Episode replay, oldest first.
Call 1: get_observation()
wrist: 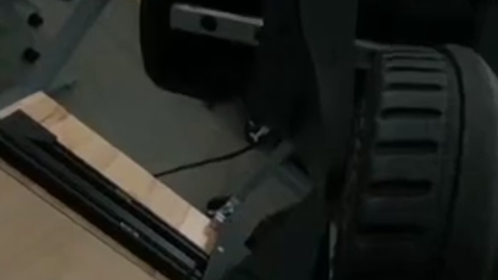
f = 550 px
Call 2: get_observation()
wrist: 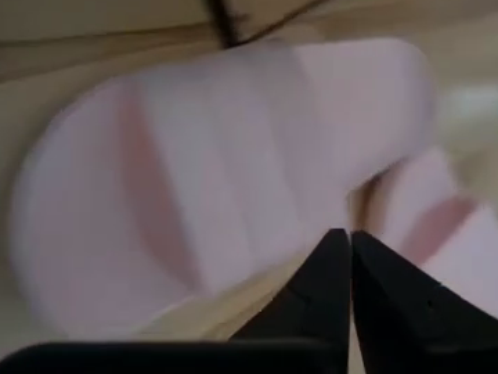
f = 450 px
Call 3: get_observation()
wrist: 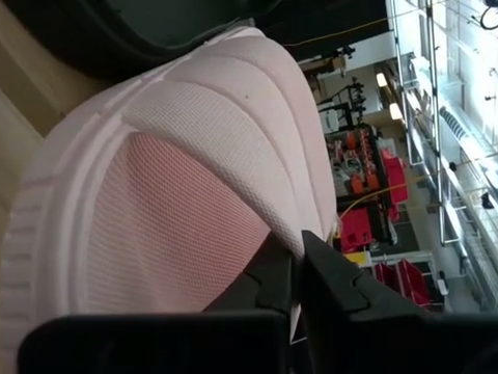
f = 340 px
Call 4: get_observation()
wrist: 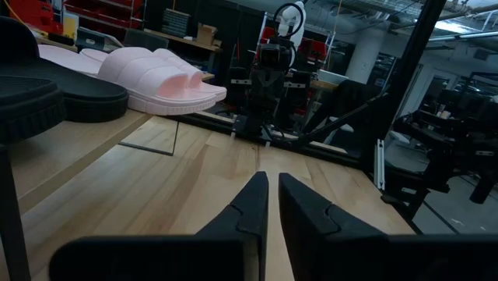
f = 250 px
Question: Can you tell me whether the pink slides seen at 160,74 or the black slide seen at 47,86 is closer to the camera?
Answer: black slide

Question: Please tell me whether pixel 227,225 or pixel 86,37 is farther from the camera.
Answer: pixel 86,37

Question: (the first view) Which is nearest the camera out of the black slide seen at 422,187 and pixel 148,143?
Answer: black slide seen at 422,187

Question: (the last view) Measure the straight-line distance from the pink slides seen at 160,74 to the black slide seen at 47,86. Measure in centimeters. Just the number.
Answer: 16

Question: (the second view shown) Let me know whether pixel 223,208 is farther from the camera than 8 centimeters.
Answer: yes

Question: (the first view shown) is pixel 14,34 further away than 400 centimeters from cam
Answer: no

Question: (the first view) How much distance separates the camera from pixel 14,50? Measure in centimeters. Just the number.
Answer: 271

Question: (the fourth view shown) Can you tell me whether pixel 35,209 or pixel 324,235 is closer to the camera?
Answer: pixel 324,235

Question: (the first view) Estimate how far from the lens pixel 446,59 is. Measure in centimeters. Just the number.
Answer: 8

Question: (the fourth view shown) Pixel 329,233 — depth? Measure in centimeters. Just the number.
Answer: 6

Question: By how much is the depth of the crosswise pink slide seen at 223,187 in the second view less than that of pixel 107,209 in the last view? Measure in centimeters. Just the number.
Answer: 16

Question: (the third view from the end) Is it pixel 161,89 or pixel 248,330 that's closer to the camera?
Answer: pixel 248,330

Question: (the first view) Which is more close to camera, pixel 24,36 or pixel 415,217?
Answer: pixel 415,217

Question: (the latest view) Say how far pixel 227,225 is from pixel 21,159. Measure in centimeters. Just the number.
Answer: 18

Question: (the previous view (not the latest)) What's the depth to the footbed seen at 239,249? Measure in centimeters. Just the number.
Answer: 15

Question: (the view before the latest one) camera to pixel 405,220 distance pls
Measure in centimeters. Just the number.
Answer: 469

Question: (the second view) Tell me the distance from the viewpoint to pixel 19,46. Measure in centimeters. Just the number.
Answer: 20

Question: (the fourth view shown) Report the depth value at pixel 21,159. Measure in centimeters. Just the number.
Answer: 16

